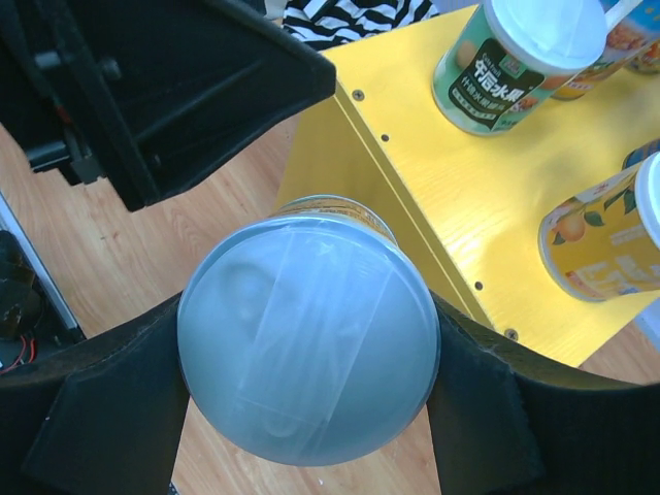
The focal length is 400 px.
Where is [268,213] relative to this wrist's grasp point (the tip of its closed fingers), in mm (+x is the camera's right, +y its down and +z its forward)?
(-77, -64, 429)

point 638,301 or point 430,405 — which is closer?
point 430,405

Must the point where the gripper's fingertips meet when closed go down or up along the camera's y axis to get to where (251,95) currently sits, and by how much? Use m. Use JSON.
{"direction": "up", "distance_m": 0.068}

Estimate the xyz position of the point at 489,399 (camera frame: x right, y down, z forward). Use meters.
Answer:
(0.030, 0.028, 0.073)

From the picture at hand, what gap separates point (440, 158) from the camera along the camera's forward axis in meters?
0.244

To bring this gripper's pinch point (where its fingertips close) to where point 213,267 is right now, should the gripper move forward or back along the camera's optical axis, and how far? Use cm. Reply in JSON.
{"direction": "back", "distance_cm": 4.2}

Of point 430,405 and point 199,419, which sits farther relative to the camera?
point 199,419

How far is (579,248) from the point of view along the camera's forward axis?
0.705 ft

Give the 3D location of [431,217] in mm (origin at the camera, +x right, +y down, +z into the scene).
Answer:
(60, -16, 231)

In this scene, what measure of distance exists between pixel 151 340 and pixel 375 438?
6.5cm

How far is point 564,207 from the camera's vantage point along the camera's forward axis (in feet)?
0.775

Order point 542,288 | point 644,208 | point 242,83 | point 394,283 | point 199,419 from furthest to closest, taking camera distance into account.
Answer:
point 199,419 → point 542,288 → point 644,208 → point 242,83 → point 394,283

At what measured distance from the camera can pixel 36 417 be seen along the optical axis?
6.4cm

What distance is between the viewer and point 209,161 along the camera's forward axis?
0.129m

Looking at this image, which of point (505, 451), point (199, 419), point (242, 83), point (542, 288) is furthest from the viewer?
point (199, 419)

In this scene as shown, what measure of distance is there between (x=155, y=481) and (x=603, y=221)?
220 mm

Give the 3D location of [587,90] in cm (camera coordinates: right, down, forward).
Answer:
(18.1, -10.7, 27.6)

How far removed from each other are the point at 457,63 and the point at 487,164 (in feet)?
0.210

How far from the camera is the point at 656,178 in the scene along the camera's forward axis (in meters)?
0.180

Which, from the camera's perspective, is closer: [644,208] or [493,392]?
[493,392]

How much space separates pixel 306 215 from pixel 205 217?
18.94 inches

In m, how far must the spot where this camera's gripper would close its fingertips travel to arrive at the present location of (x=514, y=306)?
0.138

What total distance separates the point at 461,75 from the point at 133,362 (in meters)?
0.221

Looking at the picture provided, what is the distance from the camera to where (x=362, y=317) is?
0.332ft

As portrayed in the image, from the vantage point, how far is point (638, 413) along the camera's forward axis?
0.137 ft

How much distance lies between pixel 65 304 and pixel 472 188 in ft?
1.585

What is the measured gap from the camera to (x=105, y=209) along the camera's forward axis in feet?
1.729
